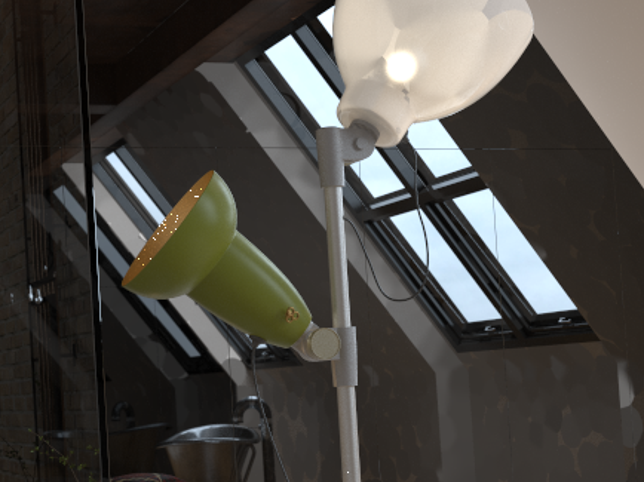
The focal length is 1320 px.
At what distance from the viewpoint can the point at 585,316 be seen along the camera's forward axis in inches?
245

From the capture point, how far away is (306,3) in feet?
19.0

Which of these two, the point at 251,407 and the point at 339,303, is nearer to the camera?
the point at 339,303

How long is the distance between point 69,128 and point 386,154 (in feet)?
14.6

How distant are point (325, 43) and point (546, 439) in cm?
203

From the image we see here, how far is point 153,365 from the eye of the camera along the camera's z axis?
529 centimetres

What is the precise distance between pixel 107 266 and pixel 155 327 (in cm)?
32

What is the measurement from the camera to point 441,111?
68.7 inches

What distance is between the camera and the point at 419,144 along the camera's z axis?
5.95 metres

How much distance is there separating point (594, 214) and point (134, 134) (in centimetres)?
224

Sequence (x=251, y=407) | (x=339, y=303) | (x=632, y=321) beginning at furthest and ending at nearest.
(x=632, y=321) > (x=251, y=407) > (x=339, y=303)

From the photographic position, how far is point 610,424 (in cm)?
620

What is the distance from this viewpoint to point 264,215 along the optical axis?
5584 mm

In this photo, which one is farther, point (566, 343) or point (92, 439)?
point (566, 343)

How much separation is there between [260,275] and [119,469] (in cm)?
375

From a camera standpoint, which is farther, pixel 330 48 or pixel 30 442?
pixel 330 48

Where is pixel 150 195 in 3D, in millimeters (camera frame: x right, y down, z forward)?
(-702, -189, 5377)

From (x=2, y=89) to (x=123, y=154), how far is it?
3.58 m

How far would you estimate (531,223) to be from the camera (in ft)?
20.2

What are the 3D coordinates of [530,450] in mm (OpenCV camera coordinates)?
(932, 943, 6003)

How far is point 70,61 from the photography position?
4.80 ft

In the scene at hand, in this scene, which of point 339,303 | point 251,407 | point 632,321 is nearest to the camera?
point 339,303

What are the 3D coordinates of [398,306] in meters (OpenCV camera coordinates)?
(0.33, 0.29, 5.80)
